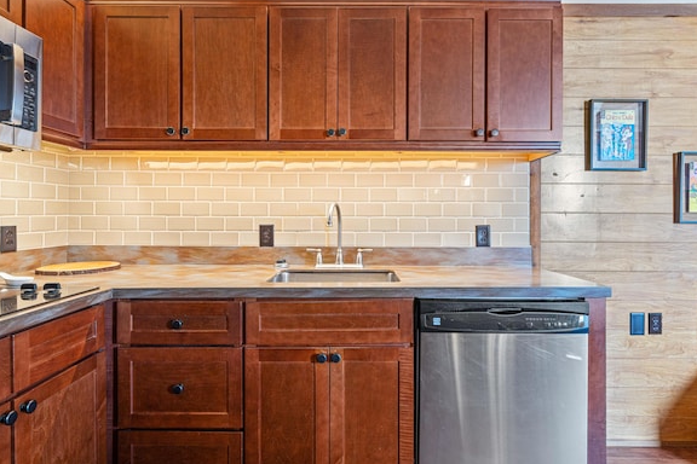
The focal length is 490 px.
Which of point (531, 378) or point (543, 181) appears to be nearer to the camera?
point (531, 378)

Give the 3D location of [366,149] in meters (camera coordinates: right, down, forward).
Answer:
(0.08, -0.36, 2.14)

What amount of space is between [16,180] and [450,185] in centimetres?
194

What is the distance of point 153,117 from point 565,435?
2048mm

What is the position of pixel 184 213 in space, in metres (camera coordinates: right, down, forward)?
(-0.81, -0.09, 2.47)

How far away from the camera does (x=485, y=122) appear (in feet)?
6.89

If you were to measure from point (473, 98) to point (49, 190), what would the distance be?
6.46 ft

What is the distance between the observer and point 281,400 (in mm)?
1762

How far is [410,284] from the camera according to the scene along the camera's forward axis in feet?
5.89

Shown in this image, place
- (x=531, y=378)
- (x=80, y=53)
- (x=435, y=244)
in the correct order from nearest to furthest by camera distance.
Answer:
(x=531, y=378) → (x=80, y=53) → (x=435, y=244)

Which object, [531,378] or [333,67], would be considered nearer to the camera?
[531,378]

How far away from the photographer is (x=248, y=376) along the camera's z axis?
1.76m

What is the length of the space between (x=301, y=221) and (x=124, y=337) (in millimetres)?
1001

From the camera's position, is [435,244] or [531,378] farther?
[435,244]

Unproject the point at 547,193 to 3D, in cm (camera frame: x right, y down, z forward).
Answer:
(100, -19, 245)

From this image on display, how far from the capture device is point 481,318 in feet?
5.63

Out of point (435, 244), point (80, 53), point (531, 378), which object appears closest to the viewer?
point (531, 378)

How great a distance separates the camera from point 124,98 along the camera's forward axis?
213 cm

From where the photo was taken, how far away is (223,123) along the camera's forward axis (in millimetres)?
2117

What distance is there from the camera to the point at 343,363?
5.77ft

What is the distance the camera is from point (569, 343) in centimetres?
170

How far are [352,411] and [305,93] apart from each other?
130cm

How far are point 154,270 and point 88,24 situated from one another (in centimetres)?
108
